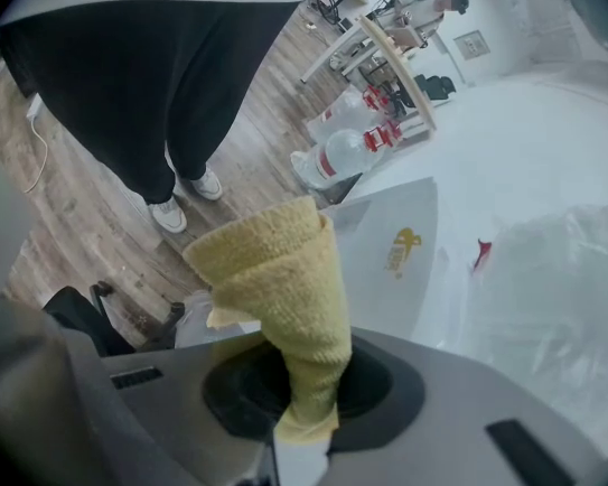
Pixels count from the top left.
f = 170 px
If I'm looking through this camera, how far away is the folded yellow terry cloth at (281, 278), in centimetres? The folded yellow terry cloth at (281, 278) sits about 5.9 centimetres away.
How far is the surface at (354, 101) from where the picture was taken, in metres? It's 0.843 metres away.
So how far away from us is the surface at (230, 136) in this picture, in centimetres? 81.9 centimetres from the camera.
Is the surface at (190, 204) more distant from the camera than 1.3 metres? no
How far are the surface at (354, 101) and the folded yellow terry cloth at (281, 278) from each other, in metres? Straight line: 1.222 metres.
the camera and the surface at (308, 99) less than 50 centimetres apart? no
